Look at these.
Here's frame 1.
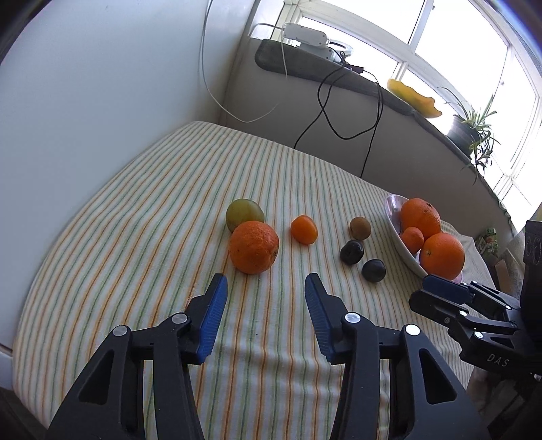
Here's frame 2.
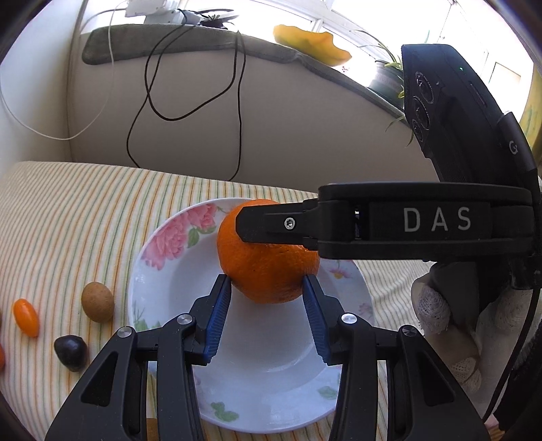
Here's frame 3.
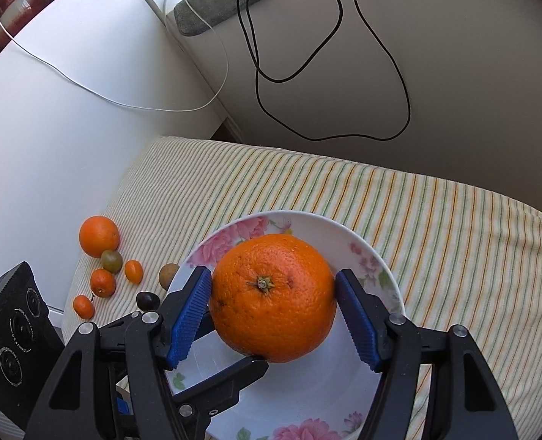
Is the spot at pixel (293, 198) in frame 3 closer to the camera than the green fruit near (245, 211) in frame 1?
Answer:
no
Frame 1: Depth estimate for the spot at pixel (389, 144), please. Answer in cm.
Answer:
46.3
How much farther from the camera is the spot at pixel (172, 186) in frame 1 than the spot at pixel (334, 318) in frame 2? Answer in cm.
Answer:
11.7
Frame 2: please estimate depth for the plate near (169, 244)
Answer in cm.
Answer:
13.1
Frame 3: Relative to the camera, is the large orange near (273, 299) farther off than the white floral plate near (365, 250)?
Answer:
no
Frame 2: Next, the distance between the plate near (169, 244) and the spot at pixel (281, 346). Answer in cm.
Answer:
10.5
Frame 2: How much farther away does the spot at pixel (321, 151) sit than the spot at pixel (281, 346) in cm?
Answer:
31.6
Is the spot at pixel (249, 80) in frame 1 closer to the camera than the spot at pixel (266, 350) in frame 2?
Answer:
no
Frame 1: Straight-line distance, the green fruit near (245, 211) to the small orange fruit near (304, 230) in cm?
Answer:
6.0
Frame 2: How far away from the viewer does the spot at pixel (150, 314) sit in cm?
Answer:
9.5
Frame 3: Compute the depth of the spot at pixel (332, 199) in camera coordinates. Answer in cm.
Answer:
18.6
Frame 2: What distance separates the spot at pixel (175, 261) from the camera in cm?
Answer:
13.1
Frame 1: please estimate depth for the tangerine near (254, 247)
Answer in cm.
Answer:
13.5
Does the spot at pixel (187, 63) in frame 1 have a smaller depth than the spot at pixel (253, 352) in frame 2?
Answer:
no
